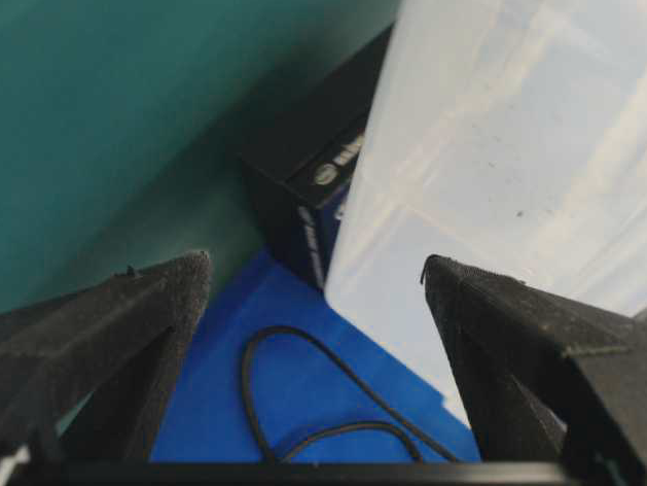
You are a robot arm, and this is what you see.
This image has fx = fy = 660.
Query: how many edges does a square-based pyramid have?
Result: eight edges
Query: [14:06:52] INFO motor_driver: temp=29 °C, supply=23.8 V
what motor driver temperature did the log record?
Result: the log recorded a motor driver temperature of 29 °C.
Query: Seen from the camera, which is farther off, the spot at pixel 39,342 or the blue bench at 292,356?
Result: The blue bench at 292,356 sits farther back.
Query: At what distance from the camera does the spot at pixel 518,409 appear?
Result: 129 mm or so.
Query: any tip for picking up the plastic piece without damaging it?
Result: grip it gently by an edge
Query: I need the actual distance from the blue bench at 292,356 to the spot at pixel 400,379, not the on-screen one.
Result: Around 57 mm, point to point.
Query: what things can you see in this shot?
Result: there's a dark box with white lettering, a cloudy see-through plastic container, a thin black cord, a blue surface, a teal surface and two dark gripper fingers.
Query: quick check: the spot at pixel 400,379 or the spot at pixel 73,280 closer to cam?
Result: The closer one is the spot at pixel 73,280.
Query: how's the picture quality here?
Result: it's a bit soft and grainy, with fairly dim lighting.
